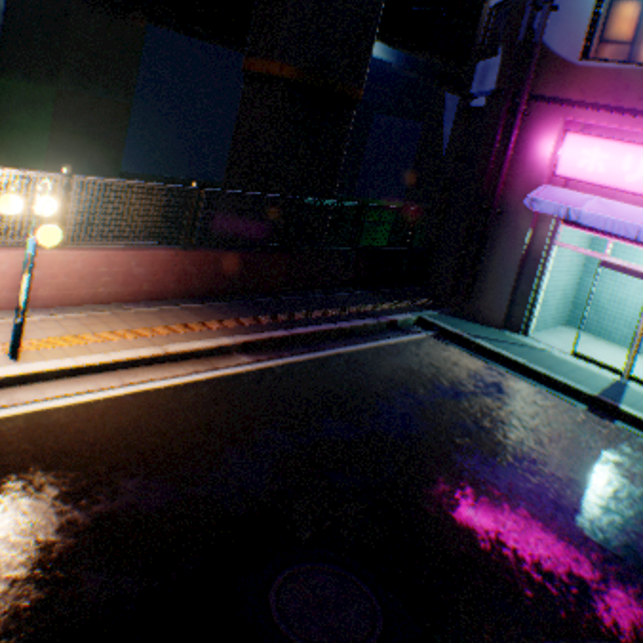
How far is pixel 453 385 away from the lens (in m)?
11.7

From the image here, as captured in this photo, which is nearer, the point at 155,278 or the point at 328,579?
the point at 328,579

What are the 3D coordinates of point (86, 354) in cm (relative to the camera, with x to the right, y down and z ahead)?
(-334, 40, 897)

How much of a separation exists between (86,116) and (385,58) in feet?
50.4

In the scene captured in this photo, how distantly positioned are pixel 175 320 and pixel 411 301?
7.05 m

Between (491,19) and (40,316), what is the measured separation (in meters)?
14.6

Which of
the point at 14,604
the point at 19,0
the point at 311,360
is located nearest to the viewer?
the point at 14,604

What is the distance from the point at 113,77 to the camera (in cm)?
2239

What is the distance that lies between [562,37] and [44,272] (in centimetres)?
1228

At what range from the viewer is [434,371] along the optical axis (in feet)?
39.9

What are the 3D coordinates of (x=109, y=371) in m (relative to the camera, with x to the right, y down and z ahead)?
(-3.03, 0.64, 9.05)

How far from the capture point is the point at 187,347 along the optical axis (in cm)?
1002

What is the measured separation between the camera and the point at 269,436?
848 centimetres

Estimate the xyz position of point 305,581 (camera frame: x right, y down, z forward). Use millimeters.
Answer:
(-140, 2345, 6213)

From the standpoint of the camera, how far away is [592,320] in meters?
17.1

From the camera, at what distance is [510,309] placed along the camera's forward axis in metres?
15.4

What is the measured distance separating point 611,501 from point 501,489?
1.73m

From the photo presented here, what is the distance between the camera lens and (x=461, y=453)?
928cm

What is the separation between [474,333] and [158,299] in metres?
7.32

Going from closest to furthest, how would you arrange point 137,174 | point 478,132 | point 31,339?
point 31,339, point 478,132, point 137,174

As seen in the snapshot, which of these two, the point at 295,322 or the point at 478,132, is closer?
the point at 295,322

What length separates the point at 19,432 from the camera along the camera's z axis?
7.30m

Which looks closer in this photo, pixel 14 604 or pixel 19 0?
pixel 14 604
